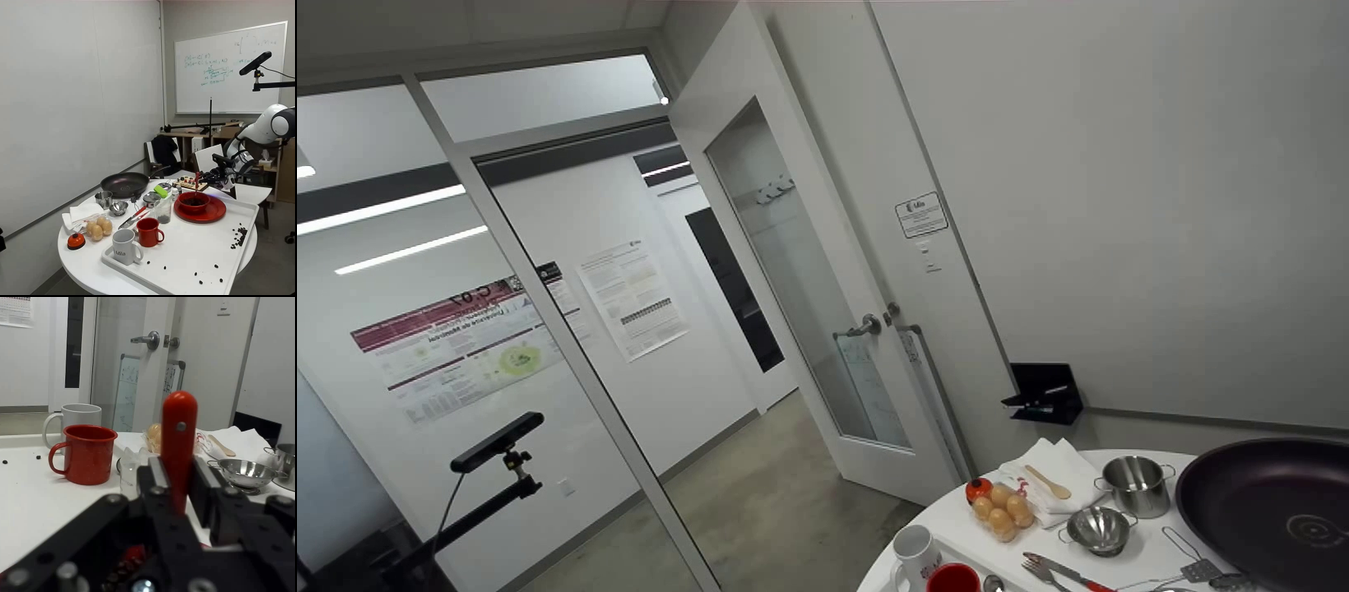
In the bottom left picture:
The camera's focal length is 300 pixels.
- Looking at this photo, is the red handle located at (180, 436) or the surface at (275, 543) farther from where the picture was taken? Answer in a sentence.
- Of the two, the red handle located at (180, 436) and the surface at (275, 543), the farther is the red handle located at (180, 436).
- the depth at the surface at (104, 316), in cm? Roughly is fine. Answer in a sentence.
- The camera sees the surface at (104, 316) at a depth of 192 centimeters.
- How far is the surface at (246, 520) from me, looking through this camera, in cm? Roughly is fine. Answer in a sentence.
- Seen from the camera, the surface at (246, 520) lies at a depth of 11 centimeters.
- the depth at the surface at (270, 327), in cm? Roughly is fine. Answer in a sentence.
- In this image, the depth of the surface at (270, 327) is roughly 107 centimeters.
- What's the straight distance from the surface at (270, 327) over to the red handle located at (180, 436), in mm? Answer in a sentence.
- The real-world distance between the surface at (270, 327) and the red handle located at (180, 436) is approximately 1071 millimeters.
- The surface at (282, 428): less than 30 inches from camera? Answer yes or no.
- No
